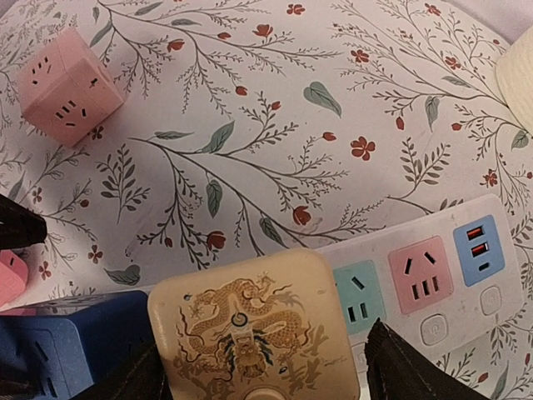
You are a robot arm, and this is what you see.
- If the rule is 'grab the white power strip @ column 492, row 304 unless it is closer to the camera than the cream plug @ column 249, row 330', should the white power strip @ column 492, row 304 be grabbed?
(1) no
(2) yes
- (2)
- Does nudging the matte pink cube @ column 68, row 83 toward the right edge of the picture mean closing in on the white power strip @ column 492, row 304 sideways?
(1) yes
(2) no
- (1)
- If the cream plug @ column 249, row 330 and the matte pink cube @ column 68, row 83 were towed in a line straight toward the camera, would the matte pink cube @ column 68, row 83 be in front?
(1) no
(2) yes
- (1)
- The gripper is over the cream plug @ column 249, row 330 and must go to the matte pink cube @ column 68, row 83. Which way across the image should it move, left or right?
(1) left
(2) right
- (1)
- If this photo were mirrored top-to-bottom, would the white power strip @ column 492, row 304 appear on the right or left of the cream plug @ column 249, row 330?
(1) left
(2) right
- (2)
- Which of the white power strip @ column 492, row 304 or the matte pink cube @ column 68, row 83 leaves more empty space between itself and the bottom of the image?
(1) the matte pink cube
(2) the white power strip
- (1)
